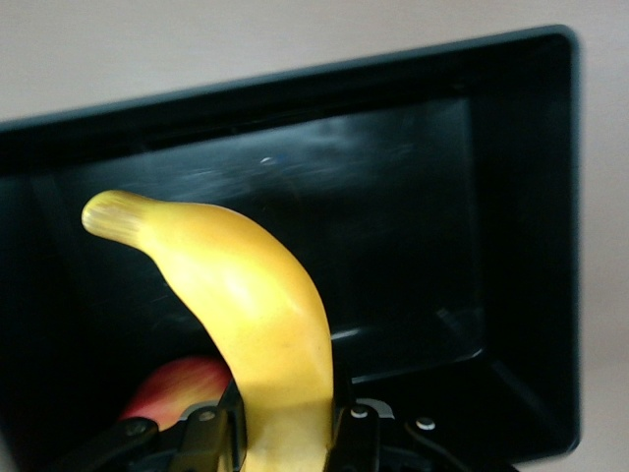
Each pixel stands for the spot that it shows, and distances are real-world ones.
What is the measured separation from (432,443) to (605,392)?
0.35 m

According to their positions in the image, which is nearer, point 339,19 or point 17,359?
point 17,359

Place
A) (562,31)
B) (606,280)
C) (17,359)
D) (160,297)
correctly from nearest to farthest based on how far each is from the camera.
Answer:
(562,31), (17,359), (160,297), (606,280)

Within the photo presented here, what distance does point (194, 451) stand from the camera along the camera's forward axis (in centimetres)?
9.4

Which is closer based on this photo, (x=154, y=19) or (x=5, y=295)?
(x=5, y=295)

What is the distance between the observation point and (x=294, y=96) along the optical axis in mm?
219

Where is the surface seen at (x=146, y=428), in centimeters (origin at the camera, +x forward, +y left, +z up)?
(10.9, 4.9, -5.4)

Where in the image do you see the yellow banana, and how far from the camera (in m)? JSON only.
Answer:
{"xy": [258, 305], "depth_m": 0.121}

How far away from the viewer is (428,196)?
0.935 ft

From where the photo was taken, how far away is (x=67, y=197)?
267 millimetres

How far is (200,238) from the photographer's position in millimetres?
124

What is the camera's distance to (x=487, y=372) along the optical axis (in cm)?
31.2

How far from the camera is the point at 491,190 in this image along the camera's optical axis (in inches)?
10.65

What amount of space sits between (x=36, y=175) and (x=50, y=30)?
0.310 feet

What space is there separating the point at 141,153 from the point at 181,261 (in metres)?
0.17

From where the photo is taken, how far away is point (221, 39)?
0.826ft

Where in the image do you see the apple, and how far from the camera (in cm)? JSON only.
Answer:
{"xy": [174, 388], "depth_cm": 25.7}

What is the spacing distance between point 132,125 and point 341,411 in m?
0.19

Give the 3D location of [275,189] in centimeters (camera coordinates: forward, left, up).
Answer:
(27.6, 3.0, 3.7)
